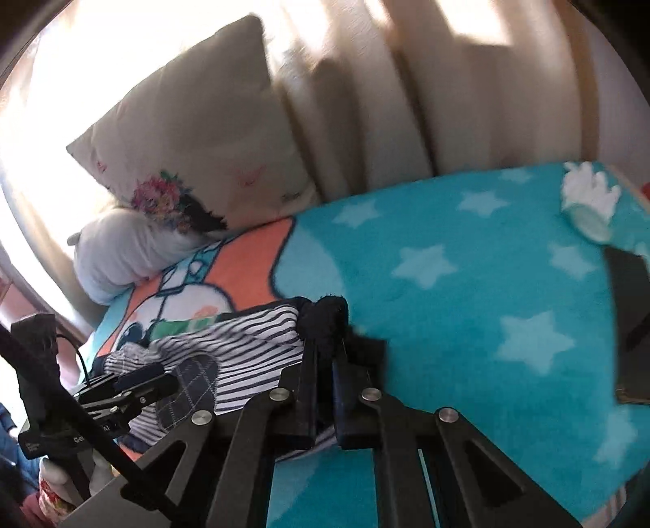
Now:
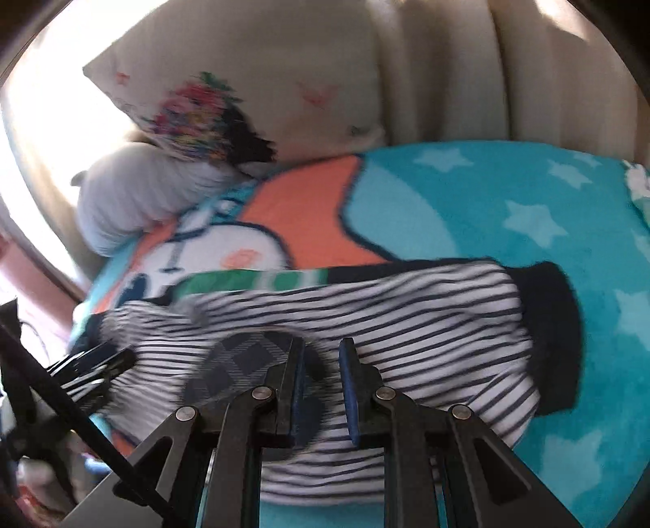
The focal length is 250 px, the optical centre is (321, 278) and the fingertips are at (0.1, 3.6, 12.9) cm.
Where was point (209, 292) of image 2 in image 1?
[171, 335]
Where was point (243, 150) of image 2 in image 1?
[202, 223]
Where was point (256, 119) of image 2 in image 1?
[206, 201]
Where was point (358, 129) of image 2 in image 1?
[289, 195]
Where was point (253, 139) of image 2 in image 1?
[207, 217]
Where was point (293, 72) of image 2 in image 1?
[226, 162]
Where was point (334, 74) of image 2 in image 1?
[259, 156]
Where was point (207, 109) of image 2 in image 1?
[168, 196]
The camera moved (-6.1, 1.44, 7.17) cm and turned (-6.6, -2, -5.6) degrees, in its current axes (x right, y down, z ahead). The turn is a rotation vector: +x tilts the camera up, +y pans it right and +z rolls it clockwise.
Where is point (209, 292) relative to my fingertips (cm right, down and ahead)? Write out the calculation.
Match in image 1: (171, 335)
Lens distortion: too large to triangulate
Estimated depth ≈ 17.4 cm
Right of the camera ≈ -8.4 cm
Down from the camera ≈ 1.0 cm
Offset = (right, down, depth) - fingertips = (-8.4, 1.0, 17.4) - (0.1, 3.6, 12.9) = (-8.5, -2.6, 4.5) cm
If I closed now, would that point be between the fingertips? no
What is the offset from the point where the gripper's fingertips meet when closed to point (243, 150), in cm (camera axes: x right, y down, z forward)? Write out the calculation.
Match in image 1: (202, 223)
Lens distortion: too large to triangulate
Estimated depth ≈ 27.1 cm
Right of the camera ≈ -9.6 cm
Down from the camera ≈ -15.9 cm
Offset = (right, down, depth) - fingertips = (-9.6, -15.9, 27.1) - (0.1, 3.6, 12.9) = (-9.7, -19.5, 14.2) cm
If I closed now, would that point be between the fingertips? no
